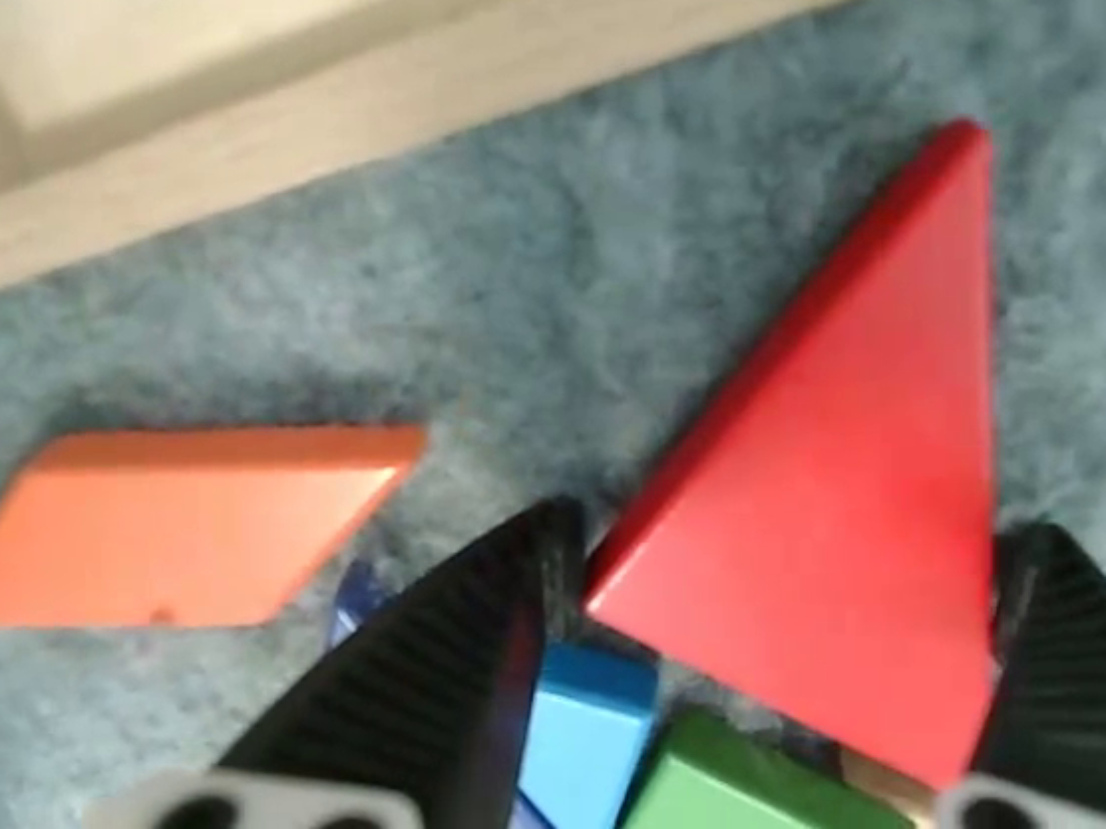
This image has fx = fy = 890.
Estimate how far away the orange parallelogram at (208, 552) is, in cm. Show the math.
Actual size ≈ 2.6 cm
Edge pixels: (207, 429), (210, 626)
Size in the image = √((210 - 207)² + (626 - 429)²) = 197 px
Depth = focal length · actual size / size in the image = 890 · 2.6 / 197 = 11.7 cm
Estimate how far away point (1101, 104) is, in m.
0.090
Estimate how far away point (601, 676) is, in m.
0.120
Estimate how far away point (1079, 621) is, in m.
0.096
